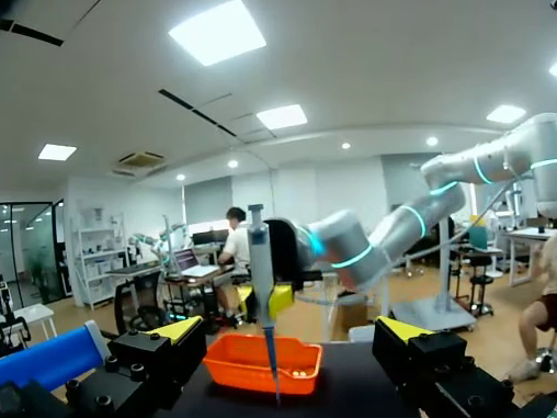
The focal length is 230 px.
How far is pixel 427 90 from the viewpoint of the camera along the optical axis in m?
2.251

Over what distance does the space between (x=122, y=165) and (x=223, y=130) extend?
2168 mm

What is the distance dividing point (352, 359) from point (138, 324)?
1.279m

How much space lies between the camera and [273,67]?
1985 mm

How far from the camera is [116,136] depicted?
2.558m

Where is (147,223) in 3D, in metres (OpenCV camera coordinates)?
(-3.228, 0.274, 5.091)

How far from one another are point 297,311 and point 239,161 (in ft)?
10.485

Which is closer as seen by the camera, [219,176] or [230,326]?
[230,326]

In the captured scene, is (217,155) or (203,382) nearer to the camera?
(203,382)

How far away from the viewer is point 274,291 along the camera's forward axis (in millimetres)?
252

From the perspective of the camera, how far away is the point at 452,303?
74.04 inches

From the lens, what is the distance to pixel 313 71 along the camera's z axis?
6.895 feet

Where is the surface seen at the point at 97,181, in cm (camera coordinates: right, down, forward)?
(-378.3, -69.4, 376.4)

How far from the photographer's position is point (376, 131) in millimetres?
3569

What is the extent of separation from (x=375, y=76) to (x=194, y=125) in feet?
7.831

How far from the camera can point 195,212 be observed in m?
6.121

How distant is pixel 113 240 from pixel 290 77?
4.538m

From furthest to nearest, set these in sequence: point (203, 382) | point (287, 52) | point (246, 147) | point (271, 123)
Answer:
point (246, 147), point (271, 123), point (287, 52), point (203, 382)

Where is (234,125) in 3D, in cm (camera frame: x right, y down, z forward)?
(-65.5, -124.0, 325.3)

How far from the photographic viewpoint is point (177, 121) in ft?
8.901

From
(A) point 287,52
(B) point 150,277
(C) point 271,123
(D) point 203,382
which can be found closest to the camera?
(D) point 203,382

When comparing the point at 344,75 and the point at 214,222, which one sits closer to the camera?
the point at 344,75

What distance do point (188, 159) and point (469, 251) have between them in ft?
15.524
